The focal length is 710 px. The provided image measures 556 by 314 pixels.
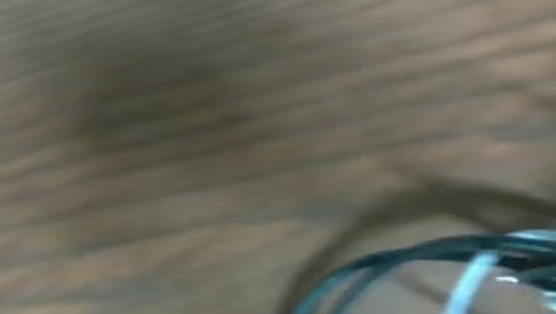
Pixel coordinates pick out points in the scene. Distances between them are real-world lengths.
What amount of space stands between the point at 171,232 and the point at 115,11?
0.10m

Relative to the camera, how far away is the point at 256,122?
0.929 ft

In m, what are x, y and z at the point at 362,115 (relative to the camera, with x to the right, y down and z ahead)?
(0.033, -0.016, 0.283)

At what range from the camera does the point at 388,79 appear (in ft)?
0.94

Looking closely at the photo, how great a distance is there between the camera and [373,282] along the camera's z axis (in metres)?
0.27

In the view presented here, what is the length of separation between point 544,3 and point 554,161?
0.07 meters

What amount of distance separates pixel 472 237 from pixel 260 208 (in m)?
0.08

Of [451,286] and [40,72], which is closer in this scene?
[451,286]

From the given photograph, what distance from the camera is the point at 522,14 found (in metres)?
0.29

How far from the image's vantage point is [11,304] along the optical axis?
0.872 ft

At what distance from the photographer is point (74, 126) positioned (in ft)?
0.93

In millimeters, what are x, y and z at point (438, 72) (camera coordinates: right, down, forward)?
(63, -34, 287)

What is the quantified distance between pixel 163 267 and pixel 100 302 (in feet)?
0.09

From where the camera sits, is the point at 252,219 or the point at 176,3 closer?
the point at 252,219

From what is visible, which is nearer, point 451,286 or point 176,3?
point 451,286

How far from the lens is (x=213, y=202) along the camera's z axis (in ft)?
0.90

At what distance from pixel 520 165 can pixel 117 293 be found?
6.39 inches

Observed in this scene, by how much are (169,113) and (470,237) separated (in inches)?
4.97

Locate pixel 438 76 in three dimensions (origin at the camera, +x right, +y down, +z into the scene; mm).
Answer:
(63, -32, 287)

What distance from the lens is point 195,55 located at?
29.1 centimetres

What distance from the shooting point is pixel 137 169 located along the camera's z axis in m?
0.28
